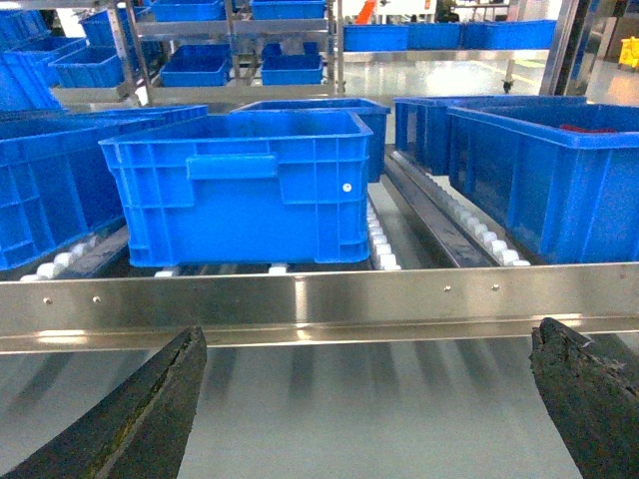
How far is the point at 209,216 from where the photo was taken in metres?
0.485

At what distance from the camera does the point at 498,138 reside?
63.0 centimetres

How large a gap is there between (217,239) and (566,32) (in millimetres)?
1102

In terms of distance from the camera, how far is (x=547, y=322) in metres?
0.104

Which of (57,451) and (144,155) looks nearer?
(57,451)

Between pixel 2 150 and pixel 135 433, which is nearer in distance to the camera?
pixel 135 433

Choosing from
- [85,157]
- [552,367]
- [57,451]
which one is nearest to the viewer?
[57,451]

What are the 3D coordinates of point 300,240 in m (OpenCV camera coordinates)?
(-0.034, -0.010, 0.501)

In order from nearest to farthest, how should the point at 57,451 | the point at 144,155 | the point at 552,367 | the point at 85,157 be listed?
the point at 57,451 → the point at 552,367 → the point at 144,155 → the point at 85,157

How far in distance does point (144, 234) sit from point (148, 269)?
0.195 ft

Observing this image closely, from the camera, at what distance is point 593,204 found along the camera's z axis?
0.454 metres

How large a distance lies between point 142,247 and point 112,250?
54 mm

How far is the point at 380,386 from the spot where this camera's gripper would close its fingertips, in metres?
0.720

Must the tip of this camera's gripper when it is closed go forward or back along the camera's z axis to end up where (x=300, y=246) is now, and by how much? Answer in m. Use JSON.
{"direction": "forward", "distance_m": 0.403}

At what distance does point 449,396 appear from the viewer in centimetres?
74.9

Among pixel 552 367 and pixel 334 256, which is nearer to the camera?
pixel 552 367

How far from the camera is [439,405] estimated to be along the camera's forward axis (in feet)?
2.402

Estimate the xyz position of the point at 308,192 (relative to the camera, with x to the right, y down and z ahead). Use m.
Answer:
(-0.023, -0.067, 0.471)

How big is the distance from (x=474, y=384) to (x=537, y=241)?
364 millimetres

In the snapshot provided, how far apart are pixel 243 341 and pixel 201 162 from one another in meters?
0.216

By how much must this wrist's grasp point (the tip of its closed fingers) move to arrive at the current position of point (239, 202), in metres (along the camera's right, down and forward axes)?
(-0.114, -0.079, 0.375)

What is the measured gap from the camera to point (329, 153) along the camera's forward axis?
45.1 centimetres

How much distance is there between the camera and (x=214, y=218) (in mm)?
487

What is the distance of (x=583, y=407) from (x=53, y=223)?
664 millimetres

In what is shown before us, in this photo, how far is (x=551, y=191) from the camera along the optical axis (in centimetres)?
48.4

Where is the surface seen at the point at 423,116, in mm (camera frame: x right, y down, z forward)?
(239, -329, 985)

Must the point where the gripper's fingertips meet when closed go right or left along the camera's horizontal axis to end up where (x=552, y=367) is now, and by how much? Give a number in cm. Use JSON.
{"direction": "right", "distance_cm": 4.0}
